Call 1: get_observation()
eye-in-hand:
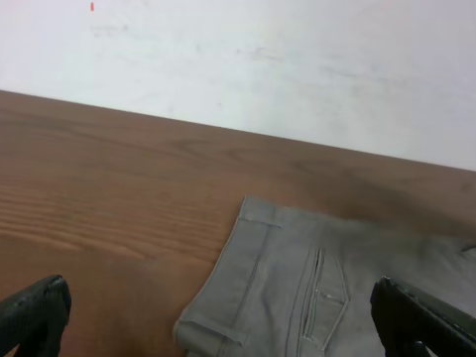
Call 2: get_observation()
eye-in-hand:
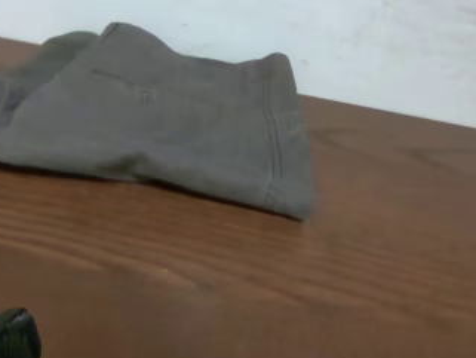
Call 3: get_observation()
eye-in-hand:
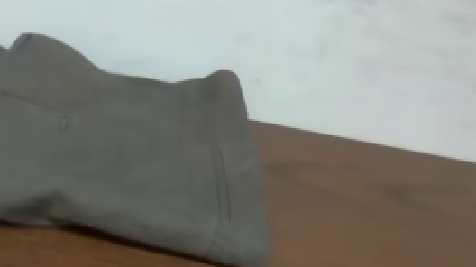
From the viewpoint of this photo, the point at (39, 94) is 48 cm away.
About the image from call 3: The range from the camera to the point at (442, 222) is 50 cm.
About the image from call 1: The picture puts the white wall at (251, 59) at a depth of 53 cm.
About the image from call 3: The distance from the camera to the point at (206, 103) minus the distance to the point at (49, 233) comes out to 14 cm.
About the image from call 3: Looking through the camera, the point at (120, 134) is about 48 cm away.
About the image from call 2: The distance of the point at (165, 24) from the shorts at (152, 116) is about 15 cm.
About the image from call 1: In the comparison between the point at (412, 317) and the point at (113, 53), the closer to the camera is the point at (412, 317).
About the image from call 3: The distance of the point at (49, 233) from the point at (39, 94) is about 15 cm.
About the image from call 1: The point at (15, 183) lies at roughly 35 cm from the camera.
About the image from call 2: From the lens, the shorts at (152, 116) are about 46 cm away.
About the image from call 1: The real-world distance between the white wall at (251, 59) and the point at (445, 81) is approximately 35 cm.
